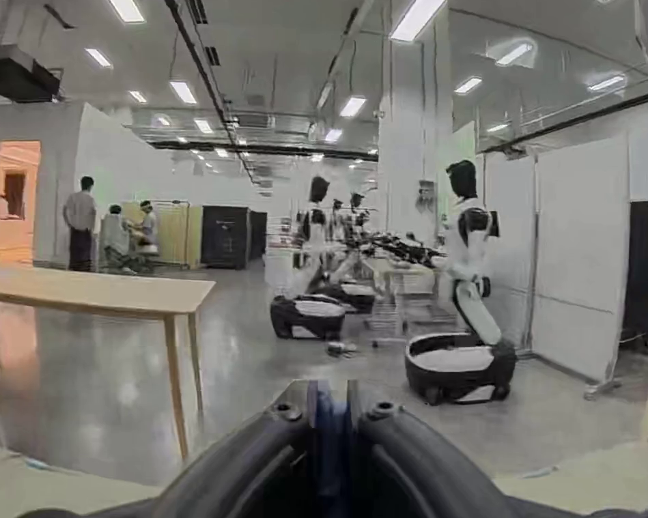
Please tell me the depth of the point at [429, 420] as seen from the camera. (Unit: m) 2.10 metres
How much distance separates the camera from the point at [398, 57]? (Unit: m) 5.55 metres
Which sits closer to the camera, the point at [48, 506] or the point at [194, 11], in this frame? the point at [48, 506]
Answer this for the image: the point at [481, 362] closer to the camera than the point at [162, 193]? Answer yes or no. yes
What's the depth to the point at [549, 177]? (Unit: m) 2.84 metres
